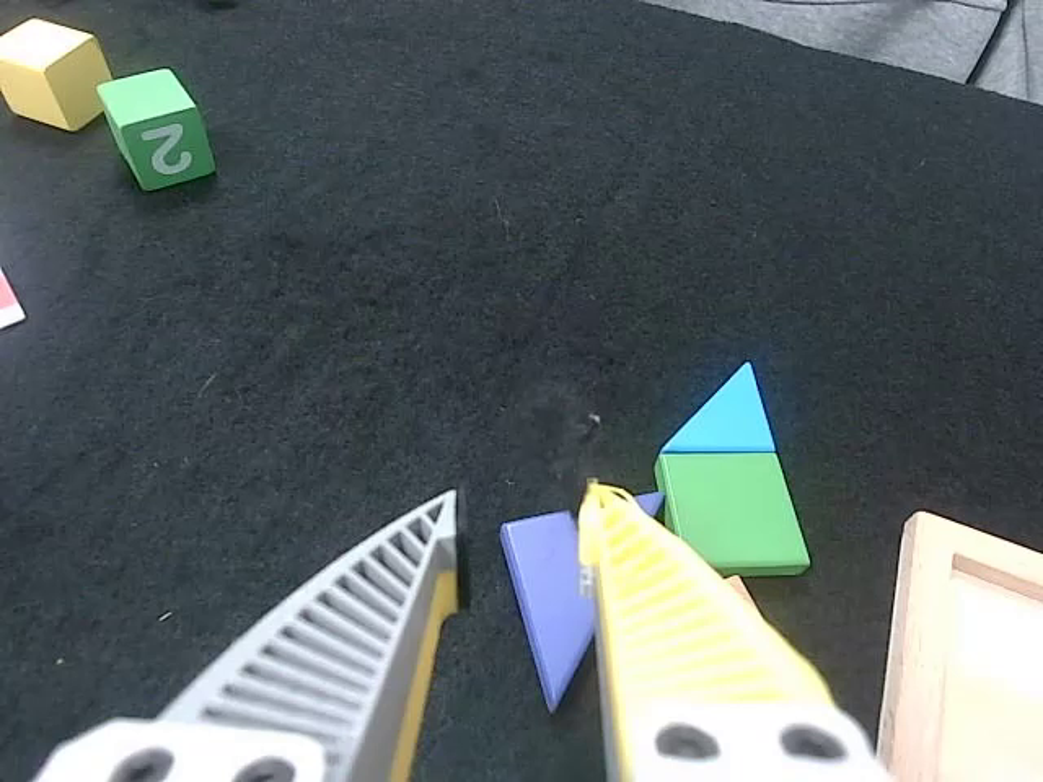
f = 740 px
Q: For my lab report, what is the width of the green cube seen at <154, 127>, in inches?
A: 1.2
Q: The green cube seen at <154, 127> and the purple wooden triangle: which of them is farther from the lens?
A: green cube
